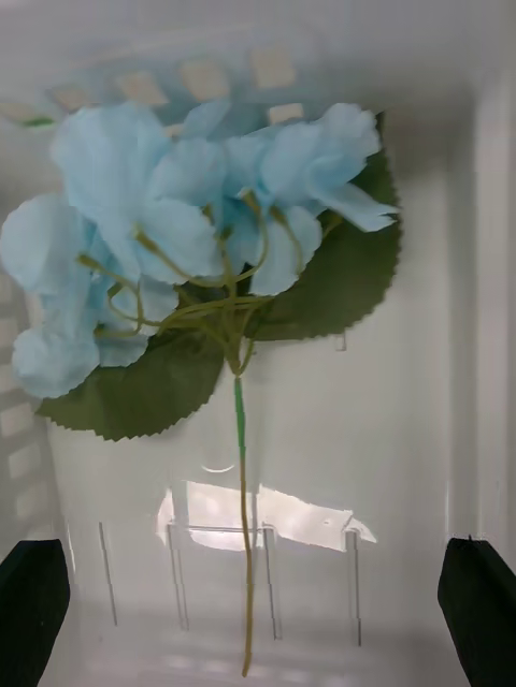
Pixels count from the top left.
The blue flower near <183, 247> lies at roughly 15.3 cm from the camera.
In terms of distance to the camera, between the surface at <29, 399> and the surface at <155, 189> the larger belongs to the surface at <29, 399>.
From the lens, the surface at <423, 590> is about 22.8 cm away.
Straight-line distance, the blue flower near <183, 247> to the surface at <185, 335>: 7.9 cm.
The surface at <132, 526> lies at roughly 26.1 cm from the camera.
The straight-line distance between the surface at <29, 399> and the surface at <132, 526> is 10.0 cm.
